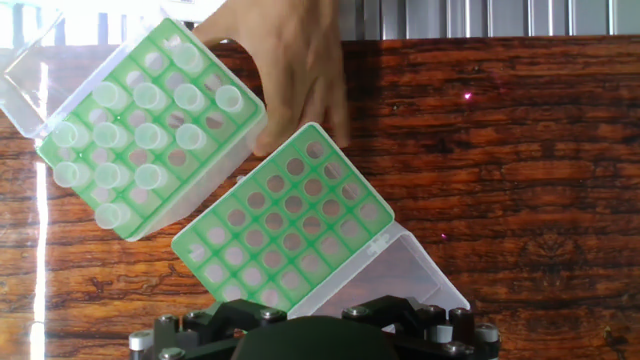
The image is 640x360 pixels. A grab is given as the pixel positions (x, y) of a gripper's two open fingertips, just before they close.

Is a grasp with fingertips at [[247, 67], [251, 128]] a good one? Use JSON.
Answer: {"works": false, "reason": "slips"}

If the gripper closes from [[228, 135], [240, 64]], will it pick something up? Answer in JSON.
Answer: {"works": true}

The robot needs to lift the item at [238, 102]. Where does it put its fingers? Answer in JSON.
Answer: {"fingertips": [[213, 125], [249, 74]]}

